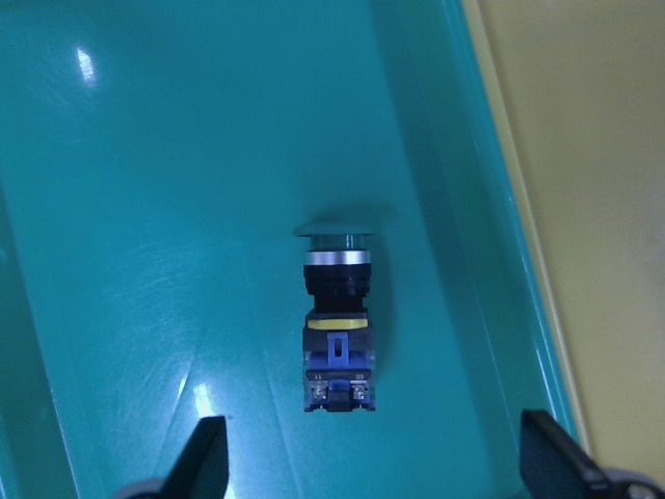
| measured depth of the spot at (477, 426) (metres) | 0.229 |
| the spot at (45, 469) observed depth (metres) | 0.224 |
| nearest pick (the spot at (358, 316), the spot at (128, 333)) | spot at (358, 316) |
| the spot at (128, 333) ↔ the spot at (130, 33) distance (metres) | 0.147 |
